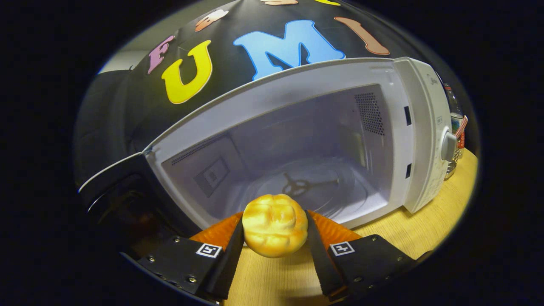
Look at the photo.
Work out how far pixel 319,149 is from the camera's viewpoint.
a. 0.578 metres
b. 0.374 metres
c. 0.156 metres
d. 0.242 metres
b. 0.374 metres
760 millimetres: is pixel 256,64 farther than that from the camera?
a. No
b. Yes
a. No
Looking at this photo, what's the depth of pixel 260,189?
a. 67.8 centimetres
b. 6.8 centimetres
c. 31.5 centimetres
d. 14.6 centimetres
c. 31.5 centimetres
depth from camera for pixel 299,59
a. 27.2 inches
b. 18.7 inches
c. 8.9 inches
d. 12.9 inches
d. 12.9 inches
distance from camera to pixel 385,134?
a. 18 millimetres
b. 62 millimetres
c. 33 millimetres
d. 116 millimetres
d. 116 millimetres
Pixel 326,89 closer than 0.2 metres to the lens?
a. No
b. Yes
b. Yes
